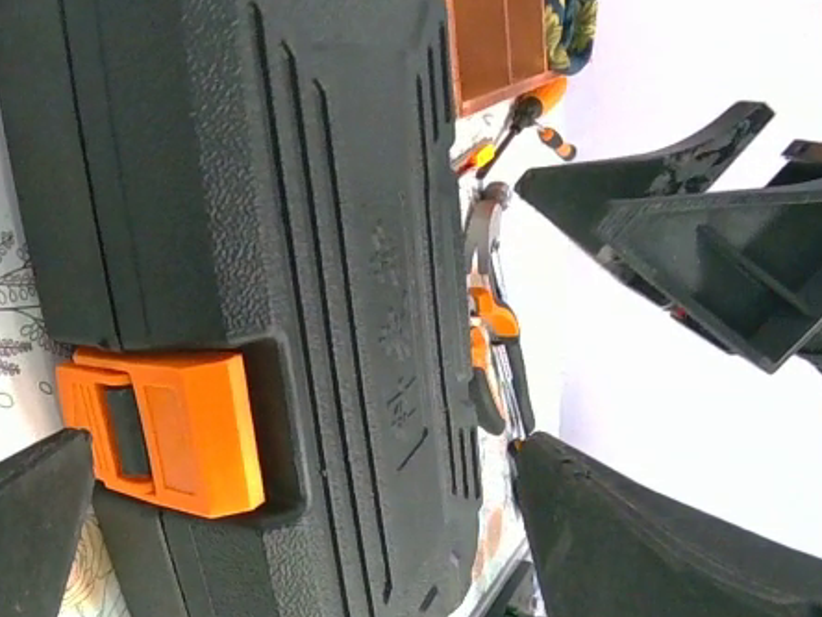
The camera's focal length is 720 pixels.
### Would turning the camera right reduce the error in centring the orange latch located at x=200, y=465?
no

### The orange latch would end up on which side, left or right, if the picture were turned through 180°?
right

